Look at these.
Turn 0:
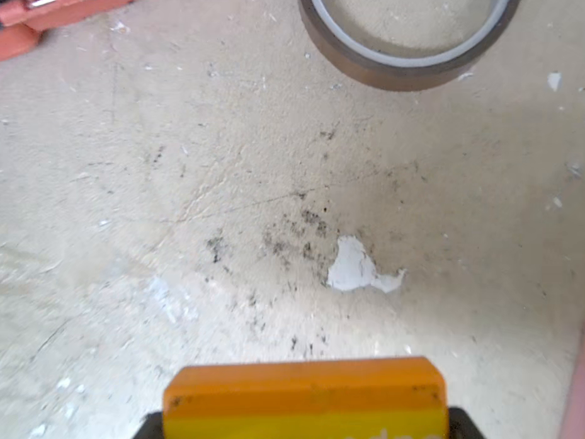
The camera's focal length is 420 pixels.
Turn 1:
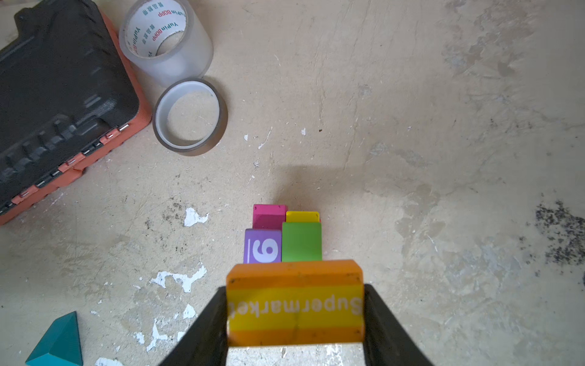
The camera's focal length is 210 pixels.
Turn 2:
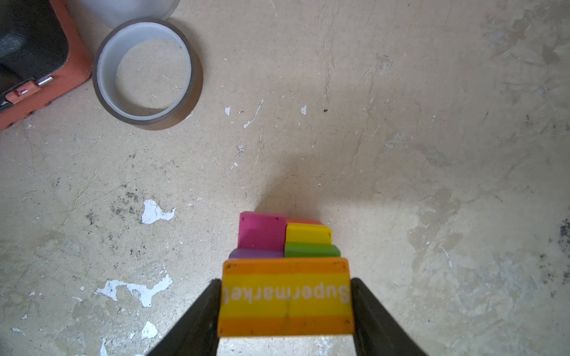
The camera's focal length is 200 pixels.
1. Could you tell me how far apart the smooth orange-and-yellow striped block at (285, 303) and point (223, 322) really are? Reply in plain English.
A string stretched from the smooth orange-and-yellow striped block at (285, 303) to point (223, 322) would measure 2.6 cm.
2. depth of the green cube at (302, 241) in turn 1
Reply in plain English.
Measured from the camera, the green cube at (302, 241) in turn 1 is 15.9 cm away.
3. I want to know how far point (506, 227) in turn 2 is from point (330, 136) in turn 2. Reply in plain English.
As the crow flies, point (506, 227) in turn 2 to point (330, 136) in turn 2 is 17.4 cm.
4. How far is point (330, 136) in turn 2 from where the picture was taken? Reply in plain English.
The photo places point (330, 136) in turn 2 at a depth of 18.6 cm.
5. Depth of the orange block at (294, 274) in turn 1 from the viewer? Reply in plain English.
The orange block at (294, 274) in turn 1 lies at roughly 8.8 cm from the camera.
